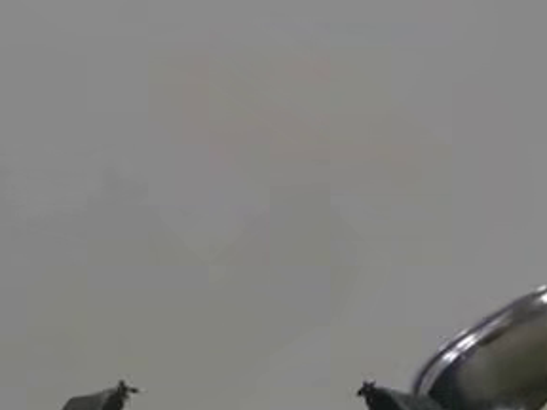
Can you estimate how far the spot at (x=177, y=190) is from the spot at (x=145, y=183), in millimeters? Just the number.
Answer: 33
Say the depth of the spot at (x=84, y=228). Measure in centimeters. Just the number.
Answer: 60.0
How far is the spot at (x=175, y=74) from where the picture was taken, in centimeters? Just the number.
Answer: 63.3
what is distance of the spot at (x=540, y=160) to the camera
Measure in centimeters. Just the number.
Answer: 69.2
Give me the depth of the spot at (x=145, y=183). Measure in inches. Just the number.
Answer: 24.3
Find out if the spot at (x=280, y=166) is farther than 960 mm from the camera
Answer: nope
